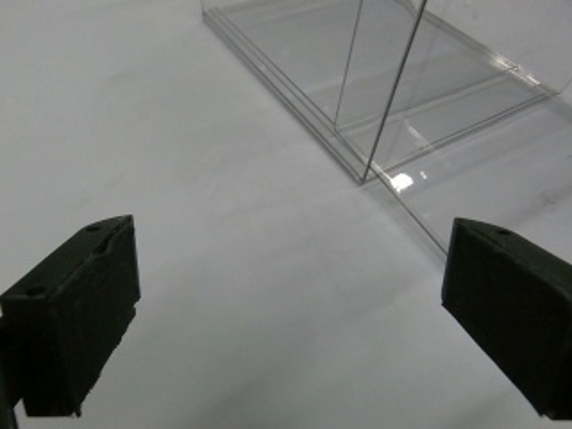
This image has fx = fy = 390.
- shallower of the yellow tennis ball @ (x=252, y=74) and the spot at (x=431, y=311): can't see any yellow tennis ball
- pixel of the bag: can't see any bag
- measured depth of the spot at (x=340, y=269) (centimetres): 16.7
